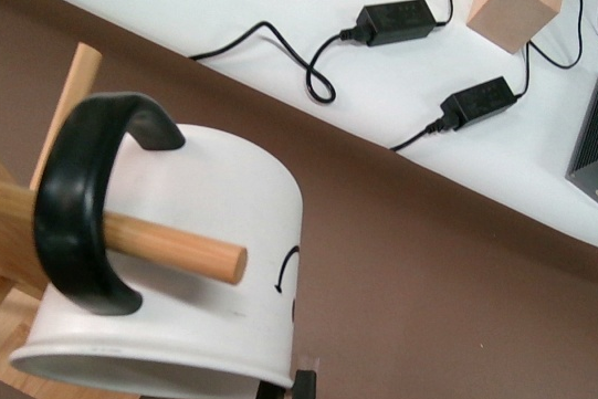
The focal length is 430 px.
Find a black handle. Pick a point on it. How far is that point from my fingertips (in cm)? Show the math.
Where the fingertips would meet: pixel (289, 396), depth ≈ 16.4 cm
Black handle: pixel (67, 227), depth ≈ 9.1 cm
Forward = object depth - fingertip depth = 9.1 - 16.4 = -7.3 cm
Right of the fingertips ≈ -4.3 cm
Down from the fingertips ≈ -6.4 cm
Straight-line distance = √(forward² + right² + down²) = √((-7.3)² + (-4.3)² + (-6.4)²) = 10.6 cm
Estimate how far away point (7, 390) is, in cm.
34.7
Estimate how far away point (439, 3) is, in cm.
67.2
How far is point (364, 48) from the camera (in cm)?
59.9
